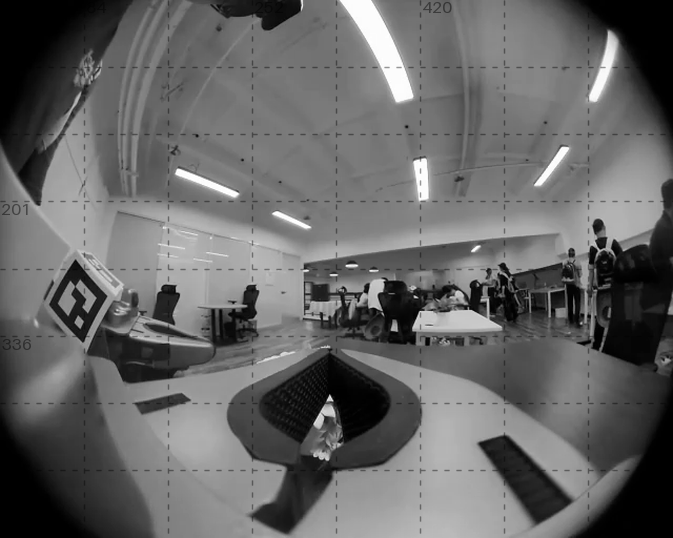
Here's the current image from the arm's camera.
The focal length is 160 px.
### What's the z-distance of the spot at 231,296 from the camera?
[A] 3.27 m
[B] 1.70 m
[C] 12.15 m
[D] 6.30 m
[A]

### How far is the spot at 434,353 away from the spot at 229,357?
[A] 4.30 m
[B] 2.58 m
[B]

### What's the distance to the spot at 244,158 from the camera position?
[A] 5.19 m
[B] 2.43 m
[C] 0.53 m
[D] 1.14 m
[B]

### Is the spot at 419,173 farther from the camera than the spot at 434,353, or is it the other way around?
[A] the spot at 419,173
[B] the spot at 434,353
[A]

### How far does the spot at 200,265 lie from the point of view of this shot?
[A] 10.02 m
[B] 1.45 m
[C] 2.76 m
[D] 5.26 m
[C]

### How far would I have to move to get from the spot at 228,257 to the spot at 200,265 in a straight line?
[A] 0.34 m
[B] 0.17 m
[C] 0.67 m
[C]

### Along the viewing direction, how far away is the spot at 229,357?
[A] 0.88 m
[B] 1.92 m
[B]

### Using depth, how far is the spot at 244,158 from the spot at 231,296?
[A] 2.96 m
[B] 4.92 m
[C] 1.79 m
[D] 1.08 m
[A]

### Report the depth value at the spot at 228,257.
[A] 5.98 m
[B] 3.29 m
[B]

